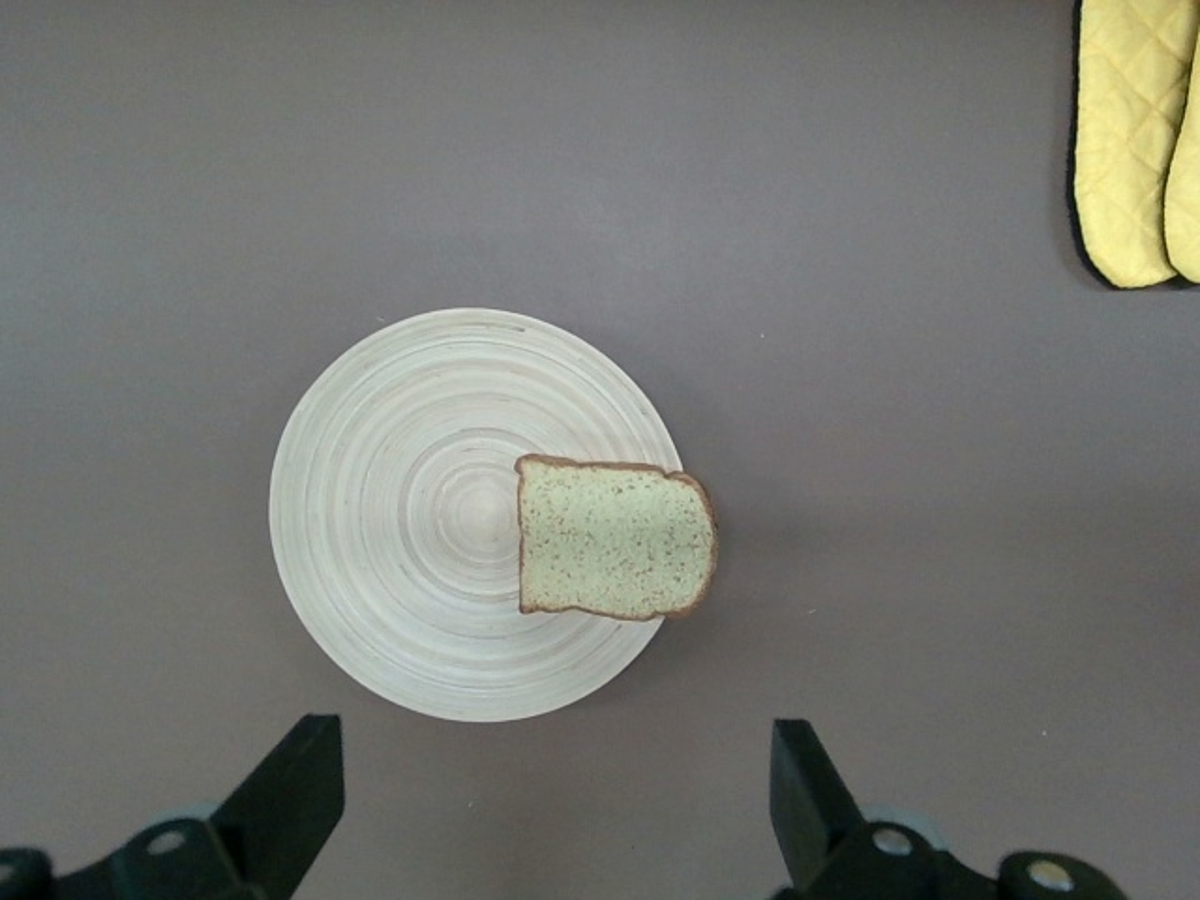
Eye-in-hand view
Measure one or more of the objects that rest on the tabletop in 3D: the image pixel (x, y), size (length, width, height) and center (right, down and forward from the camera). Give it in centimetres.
1. round white plate: [394, 529], [29.5, 27.5, 3.7], [-9.4, 5.1, 53.5] cm

